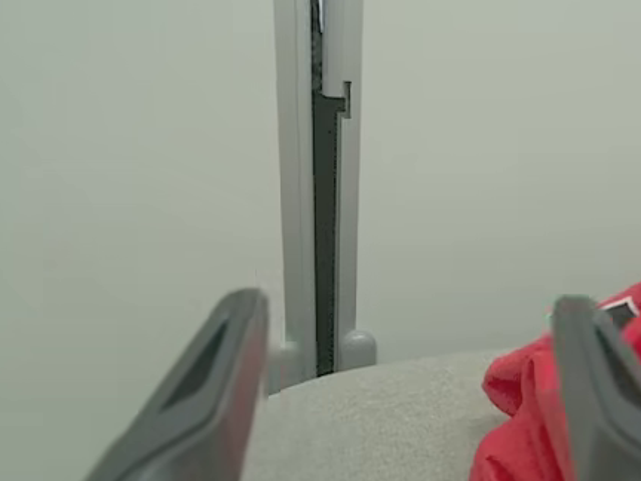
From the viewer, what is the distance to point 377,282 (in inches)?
29.46

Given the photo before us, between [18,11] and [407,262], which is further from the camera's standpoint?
[407,262]

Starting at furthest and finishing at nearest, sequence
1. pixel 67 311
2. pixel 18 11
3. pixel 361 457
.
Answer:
1. pixel 67 311
2. pixel 18 11
3. pixel 361 457

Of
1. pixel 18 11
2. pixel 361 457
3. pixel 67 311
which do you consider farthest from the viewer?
pixel 67 311

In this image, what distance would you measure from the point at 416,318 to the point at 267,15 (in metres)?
0.337

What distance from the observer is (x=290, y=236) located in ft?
2.341

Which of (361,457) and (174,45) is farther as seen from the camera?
(174,45)

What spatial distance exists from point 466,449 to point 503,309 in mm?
440

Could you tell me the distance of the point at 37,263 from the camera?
2.228ft

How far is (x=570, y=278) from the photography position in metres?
0.785

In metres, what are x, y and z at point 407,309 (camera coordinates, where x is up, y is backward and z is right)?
(-0.075, -0.766, 0.091)

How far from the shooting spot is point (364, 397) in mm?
443

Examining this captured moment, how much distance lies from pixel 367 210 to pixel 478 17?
20.9 cm

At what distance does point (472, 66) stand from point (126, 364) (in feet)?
1.441

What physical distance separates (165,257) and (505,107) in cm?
35.6

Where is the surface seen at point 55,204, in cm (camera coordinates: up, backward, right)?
(3.0, -66.3, -22.8)

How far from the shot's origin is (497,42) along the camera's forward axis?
683 mm

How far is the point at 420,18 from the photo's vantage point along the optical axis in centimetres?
66.3

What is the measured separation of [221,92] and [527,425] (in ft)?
1.456

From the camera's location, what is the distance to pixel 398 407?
0.424m

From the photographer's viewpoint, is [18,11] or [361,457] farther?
[18,11]

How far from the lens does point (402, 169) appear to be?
27.94 inches

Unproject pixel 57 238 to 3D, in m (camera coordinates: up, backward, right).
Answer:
(0.000, -0.674, -0.231)
